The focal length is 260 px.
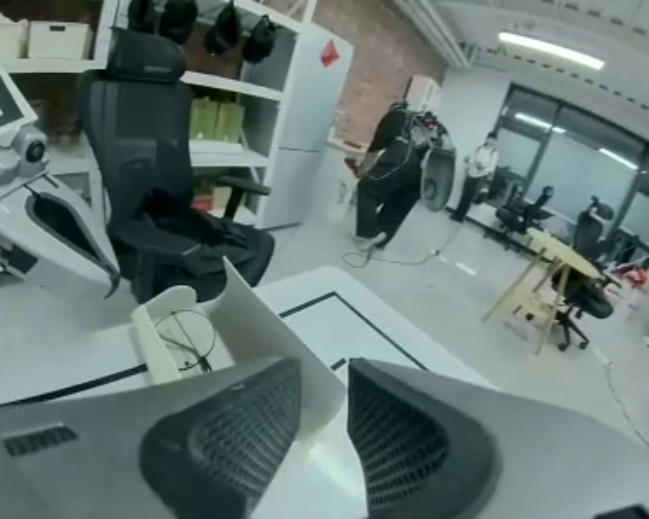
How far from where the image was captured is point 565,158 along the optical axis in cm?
307.1

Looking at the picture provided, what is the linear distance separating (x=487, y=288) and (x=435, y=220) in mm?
1623

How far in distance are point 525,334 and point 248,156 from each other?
244.2 centimetres

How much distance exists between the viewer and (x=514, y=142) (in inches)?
139.89

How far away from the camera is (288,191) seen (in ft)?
6.456

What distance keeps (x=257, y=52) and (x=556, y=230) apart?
14.480ft

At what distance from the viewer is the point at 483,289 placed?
2227 mm

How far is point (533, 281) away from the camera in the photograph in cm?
272.8

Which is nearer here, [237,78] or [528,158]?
[237,78]

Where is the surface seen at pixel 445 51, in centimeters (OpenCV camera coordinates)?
(188.3, -318.2, 305.3)

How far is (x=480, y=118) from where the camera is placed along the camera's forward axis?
11.997ft

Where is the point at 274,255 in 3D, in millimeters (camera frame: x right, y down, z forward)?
(-363, -29, 1871)

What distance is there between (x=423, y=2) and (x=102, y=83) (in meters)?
3.186

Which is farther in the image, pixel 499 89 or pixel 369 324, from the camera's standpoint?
pixel 499 89

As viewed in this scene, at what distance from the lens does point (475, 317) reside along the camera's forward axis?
1.827m

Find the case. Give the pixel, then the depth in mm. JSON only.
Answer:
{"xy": [184, 338], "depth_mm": 190}

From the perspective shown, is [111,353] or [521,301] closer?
[111,353]

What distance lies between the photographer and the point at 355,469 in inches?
6.52
